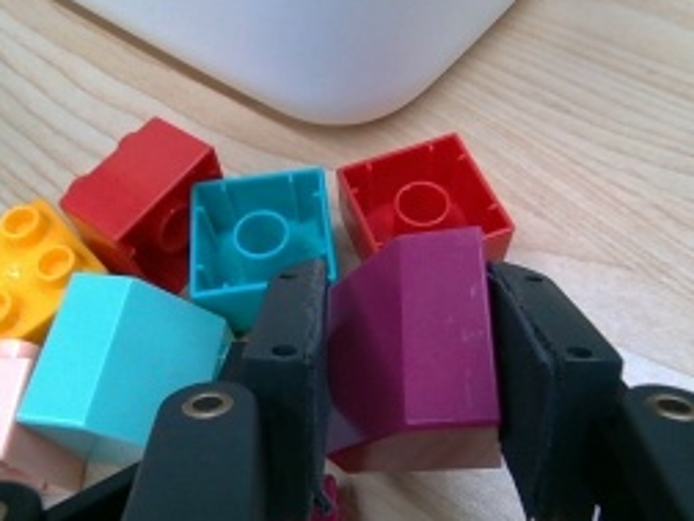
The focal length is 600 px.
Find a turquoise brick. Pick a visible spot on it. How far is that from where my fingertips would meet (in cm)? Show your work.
Where the fingertips would meet: at (404, 327), depth ~ 11.2 cm
Turquoise brick: at (263, 241), depth ~ 14.2 cm
Ahead = object depth - fingertip depth = 14.2 - 11.2 = 3.0 cm
Right of the fingertips ~ -3.1 cm
Down from the fingertips ~ -1.9 cm
Straight-line distance = sqrt(ahead**2 + right**2 + down**2) = sqrt(3.0**2 + (-3.1)**2 + (-1.9)**2) = 4.7 cm
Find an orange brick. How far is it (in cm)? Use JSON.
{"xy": [17, 268], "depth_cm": 13.8}
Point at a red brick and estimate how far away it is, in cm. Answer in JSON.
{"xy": [425, 202], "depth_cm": 14.5}
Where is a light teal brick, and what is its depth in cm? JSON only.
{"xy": [119, 362], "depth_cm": 11.4}
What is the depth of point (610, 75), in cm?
18.8
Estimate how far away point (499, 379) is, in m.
0.089
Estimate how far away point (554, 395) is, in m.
0.071
